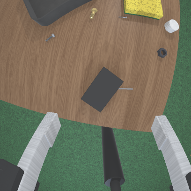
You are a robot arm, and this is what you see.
Is the driver bit inside 30cm of the manipulator's finger tips? True or false?
Answer: True.
Should you shift left or right to be lined up with the box at 102,89?
Answer: left
On which side, left or right, of the fingers is the cap?
Answer: right
I'm aiming for the nut: left or right from here?
Answer: right
How much farther forward along the gripper's axis is the bolt at 50,37 than the fingertips, in cm? Number only.
Answer: 22.1
Is the bolt at 50,37 sitting left or right of the fingertips?
Answer: left
depth of the box at 102,89
I need it in cm. Number only.
Answer: 26.1
My fingers vs the sponge at 142,5: how far apart, left to right, in cm?
Answer: right 9.7
